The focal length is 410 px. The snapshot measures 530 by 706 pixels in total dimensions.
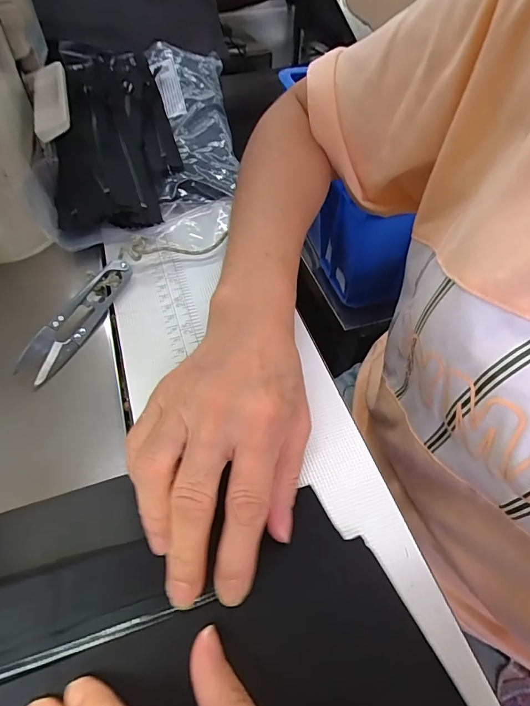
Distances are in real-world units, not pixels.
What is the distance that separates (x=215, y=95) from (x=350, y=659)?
47.1 centimetres

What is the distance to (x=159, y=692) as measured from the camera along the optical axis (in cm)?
15.9

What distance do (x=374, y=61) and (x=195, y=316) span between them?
7.70 inches

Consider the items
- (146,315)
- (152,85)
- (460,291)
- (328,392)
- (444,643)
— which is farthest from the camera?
(152,85)

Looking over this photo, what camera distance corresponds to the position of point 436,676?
0.548ft

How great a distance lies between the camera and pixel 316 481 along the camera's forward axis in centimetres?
21.5

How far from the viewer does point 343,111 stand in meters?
0.27

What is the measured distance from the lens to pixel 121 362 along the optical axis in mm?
261

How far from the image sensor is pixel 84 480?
1.184 ft

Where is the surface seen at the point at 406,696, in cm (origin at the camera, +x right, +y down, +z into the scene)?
(5.6, 13.6, 16.4)

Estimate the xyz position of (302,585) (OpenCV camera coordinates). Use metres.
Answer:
(0.017, 0.104, 0.185)

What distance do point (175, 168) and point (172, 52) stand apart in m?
0.18

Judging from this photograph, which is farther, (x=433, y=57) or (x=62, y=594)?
(x=433, y=57)

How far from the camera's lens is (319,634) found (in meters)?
0.18

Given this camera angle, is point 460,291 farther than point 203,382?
Yes

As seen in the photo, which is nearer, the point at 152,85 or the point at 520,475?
the point at 520,475

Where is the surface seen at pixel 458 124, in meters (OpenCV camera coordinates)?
(0.108, -0.127, 0.230)

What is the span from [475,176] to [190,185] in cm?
21.3

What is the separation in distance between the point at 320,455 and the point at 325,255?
0.50 m

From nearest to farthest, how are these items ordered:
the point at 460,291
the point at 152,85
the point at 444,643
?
the point at 444,643 < the point at 460,291 < the point at 152,85

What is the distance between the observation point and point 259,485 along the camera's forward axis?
0.570 feet

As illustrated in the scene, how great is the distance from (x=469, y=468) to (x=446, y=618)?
0.08 meters

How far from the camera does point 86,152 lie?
353mm
